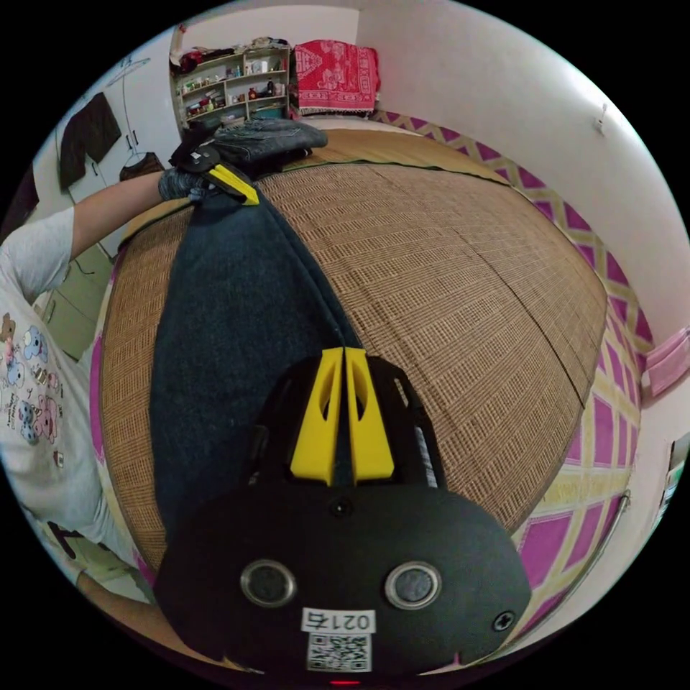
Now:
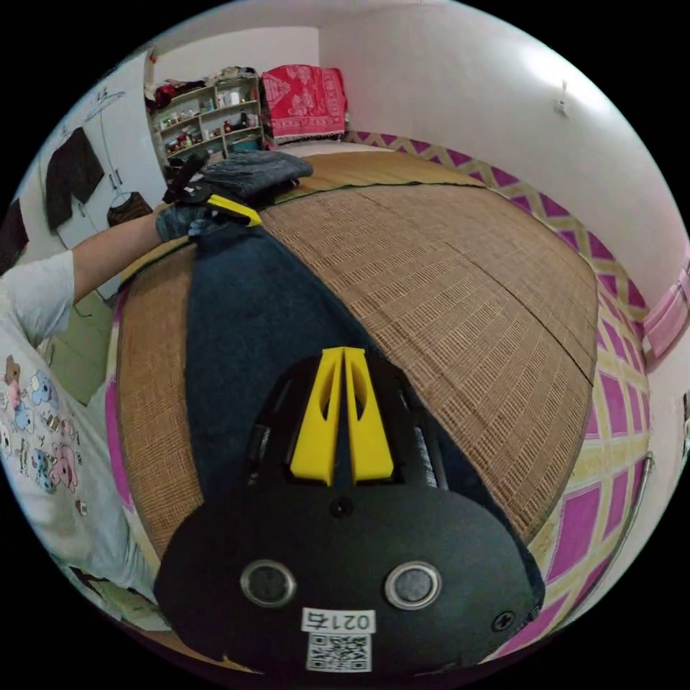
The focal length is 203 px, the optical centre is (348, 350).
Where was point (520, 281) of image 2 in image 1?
[526, 283]
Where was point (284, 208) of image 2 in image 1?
[291, 176]
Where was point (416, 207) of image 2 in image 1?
[430, 191]
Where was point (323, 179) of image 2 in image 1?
[337, 151]
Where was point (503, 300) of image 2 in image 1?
[503, 299]
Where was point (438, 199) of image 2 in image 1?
[456, 187]
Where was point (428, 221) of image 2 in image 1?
[438, 206]
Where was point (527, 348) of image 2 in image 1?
[520, 354]
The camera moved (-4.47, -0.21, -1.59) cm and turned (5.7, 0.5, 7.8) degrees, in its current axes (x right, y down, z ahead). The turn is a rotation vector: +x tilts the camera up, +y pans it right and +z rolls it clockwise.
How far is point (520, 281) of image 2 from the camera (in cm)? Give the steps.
In image 1: (526, 283)
Lens distortion: too large to triangulate
Depth by eye ≈ 43.3 cm
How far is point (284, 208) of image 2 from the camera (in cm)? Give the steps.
In image 1: (291, 176)
Lens distortion: too large to triangulate
Depth by eye ≈ 55.0 cm
